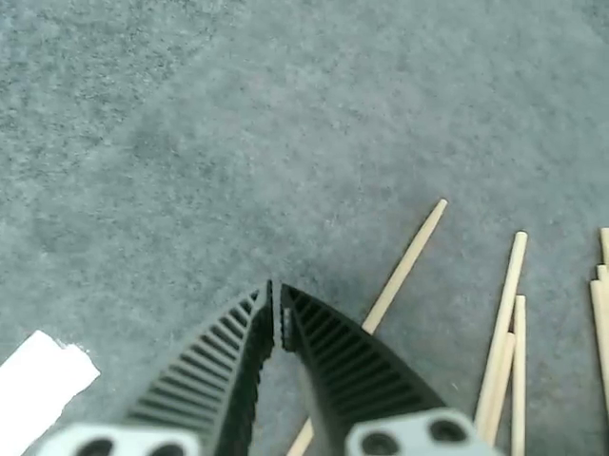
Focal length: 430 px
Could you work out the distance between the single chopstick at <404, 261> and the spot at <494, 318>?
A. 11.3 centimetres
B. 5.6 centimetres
B

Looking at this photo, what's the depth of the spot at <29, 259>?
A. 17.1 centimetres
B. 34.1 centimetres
A

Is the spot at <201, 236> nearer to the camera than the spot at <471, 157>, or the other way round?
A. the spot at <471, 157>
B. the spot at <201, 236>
B

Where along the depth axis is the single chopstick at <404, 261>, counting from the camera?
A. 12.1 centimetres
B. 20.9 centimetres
B

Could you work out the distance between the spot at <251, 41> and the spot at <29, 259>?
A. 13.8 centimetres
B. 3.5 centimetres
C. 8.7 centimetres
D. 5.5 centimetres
A

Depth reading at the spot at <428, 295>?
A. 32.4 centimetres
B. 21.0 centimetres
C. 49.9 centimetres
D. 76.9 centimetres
B

